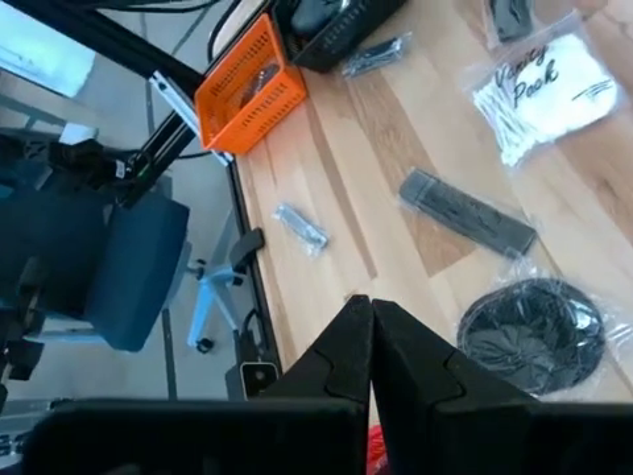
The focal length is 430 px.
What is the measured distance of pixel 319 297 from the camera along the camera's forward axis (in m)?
0.429

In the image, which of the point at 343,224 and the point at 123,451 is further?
the point at 343,224

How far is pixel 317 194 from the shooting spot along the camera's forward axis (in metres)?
0.468

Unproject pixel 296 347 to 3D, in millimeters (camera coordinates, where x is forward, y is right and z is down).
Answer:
(435, -20, 112)

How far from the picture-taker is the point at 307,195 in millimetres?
477

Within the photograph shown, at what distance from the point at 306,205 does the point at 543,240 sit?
0.819ft

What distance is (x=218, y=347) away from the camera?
187.4 centimetres

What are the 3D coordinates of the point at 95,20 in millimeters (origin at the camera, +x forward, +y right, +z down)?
(508, -259, -255)

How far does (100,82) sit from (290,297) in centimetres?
394.7

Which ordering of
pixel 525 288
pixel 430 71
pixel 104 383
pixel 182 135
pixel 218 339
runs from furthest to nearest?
pixel 104 383, pixel 218 339, pixel 182 135, pixel 430 71, pixel 525 288

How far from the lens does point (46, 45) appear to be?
357.4 centimetres

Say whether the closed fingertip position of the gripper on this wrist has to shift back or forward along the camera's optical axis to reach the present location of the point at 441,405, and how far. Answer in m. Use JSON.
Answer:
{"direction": "back", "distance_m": 0.052}

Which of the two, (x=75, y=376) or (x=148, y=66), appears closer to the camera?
(x=148, y=66)

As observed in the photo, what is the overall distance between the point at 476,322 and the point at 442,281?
0.146ft

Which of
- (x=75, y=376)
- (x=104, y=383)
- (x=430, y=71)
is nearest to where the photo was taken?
(x=430, y=71)

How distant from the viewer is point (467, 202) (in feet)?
1.127

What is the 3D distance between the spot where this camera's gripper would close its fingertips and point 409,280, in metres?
0.265

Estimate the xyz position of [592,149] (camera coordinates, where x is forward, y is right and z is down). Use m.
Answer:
(0.292, 0.194, -0.061)

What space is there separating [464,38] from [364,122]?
0.121m

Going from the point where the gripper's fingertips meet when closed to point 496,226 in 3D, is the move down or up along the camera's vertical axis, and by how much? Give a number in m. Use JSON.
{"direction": "up", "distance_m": 0.027}

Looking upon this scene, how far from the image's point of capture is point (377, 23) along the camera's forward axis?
1.501 ft

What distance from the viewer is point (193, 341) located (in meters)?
1.925

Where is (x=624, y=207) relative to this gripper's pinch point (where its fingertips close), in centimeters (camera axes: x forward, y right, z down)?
(16.2, 18.7, -3.8)

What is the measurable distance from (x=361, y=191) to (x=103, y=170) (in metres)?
0.504

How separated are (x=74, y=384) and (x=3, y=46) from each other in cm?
272.1

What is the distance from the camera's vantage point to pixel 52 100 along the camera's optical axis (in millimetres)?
3876

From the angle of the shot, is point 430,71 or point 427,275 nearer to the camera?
point 427,275
